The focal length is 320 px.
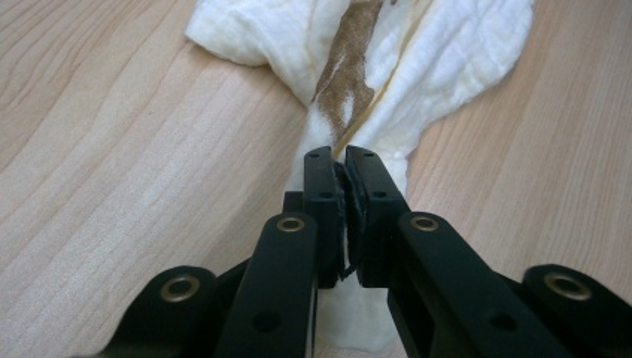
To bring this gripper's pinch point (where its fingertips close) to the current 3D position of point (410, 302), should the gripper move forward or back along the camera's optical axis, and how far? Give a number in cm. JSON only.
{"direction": "back", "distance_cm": 4.2}

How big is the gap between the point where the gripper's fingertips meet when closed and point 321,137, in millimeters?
22

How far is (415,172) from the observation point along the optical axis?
5.53 inches

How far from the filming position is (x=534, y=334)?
4.6cm

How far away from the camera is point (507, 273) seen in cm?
13.2

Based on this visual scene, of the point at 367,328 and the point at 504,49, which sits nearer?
the point at 367,328

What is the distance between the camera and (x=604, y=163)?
162 mm

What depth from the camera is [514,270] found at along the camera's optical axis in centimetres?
13.3

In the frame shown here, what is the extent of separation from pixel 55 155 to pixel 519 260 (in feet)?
0.616

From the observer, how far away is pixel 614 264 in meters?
0.142

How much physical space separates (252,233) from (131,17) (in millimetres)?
114

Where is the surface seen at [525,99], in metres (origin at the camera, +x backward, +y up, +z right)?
(-0.169, 0.042, 0.111)

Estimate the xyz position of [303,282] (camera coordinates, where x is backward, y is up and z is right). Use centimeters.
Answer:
(-5.8, -1.9, -0.2)

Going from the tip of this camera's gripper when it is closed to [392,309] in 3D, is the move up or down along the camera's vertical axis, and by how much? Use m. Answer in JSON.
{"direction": "down", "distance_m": 0.026}

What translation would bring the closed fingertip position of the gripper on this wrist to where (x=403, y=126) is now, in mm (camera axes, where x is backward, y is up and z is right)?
(-24, 29, 27)

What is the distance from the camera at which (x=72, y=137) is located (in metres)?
0.122

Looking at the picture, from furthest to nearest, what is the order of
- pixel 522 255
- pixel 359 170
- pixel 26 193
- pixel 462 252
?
pixel 522 255
pixel 26 193
pixel 359 170
pixel 462 252

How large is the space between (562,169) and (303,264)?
15.6cm

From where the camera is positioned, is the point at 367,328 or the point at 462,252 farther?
the point at 367,328

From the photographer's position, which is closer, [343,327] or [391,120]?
[343,327]

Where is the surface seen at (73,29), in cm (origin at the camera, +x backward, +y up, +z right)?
(-13.9, 6.5, -10.4)

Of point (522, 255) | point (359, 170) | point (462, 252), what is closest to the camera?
point (462, 252)

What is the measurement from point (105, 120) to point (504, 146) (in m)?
0.177

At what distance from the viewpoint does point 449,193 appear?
0.140 metres

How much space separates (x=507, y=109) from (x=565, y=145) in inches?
1.35

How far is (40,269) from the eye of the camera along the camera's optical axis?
10.5cm

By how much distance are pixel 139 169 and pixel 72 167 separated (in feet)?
0.076
